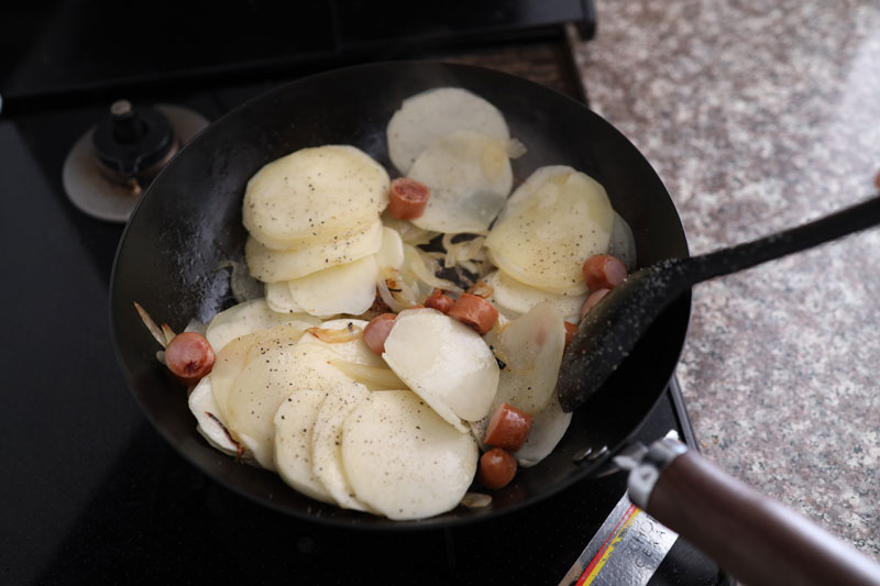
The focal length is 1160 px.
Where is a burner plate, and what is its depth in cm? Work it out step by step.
Pixel: (109, 191)
Edges: (72, 201), (197, 112)
Size in pixels = √((197 − 72)² + (201 − 112)²) = 153 px
True size ≈ 8.0 cm
Depth = focal length × true size / size in pixels = 1160 × 8.0 / 153 = 60.7 cm
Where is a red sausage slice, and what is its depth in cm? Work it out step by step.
Pixel: (189, 357)
Edges: (184, 332), (194, 384)
Size in pixels = √((194 − 184)² + (384 − 332)²) = 53 px
True size ≈ 2.1 cm
Depth = focal length × true size / size in pixels = 1160 × 2.1 / 53 = 46.0 cm
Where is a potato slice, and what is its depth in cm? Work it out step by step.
Pixel: (314, 196)
Edges: (242, 217), (387, 175)
Size in pixels = √((387 − 242)² + (217 − 175)²) = 151 px
True size ≈ 6.8 cm
Depth = focal length × true size / size in pixels = 1160 × 6.8 / 151 = 52.2 cm
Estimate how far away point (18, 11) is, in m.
0.636
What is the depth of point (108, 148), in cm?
58.8
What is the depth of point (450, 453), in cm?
45.1
